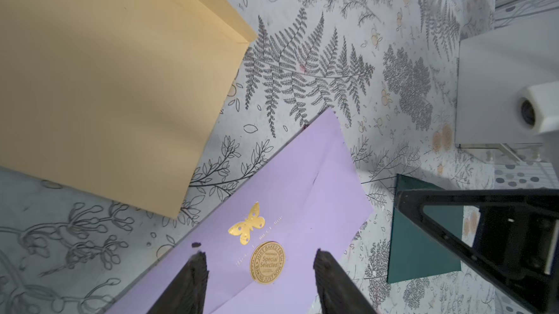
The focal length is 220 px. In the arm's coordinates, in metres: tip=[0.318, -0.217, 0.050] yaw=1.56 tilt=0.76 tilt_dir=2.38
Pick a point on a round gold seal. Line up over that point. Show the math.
Round gold seal: pixel (267, 261)
Spot straight below the gripper: (220, 232)
Offset right in the image ≈ 0.034 m
Offset up in the image ≈ -0.025 m
Image right, in the arm's axes = (cos(yaw), sin(yaw)) = (cos(1.56), sin(1.56)) = (0.011, 1.000)
Image up, in the arm's axes = (-sin(yaw), cos(yaw)) = (-1.000, 0.011)
Move = offset right · image right + offset up · image up = 0.034 · (0.011, 1.000) + (-0.025) · (-1.000, 0.011) = (0.025, 0.034) m
Goal = tip + move = (0.318, -0.217) + (0.025, 0.034) = (0.343, -0.183) m
Distance to move = √(0.025² + 0.034²) = 0.042 m
Lined up already (within 0.02 m)? 0.042 ≥ 0.02, so no
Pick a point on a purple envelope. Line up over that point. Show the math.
Purple envelope: pixel (314, 207)
Spot straight below the gripper: (220, 232)
Offset right in the image ≈ 0.080 m
Offset up in the image ≈ 0.004 m
Image right, in the arm's axes = (cos(yaw), sin(yaw)) = (cos(1.56), sin(1.56)) = (0.011, 1.000)
Image up, in the arm's axes = (-sin(yaw), cos(yaw)) = (-1.000, 0.011)
Move = offset right · image right + offset up · image up = 0.080 · (0.011, 1.000) + 0.004 · (-1.000, 0.011) = (-0.003, 0.080) m
Goal = tip + move = (0.318, -0.217) + (-0.003, 0.080) = (0.315, -0.137) m
Distance to move = √((-0.003)² + 0.080²) = 0.080 m
Lined up already (within 0.02 m)? 0.080 ≥ 0.02, so no
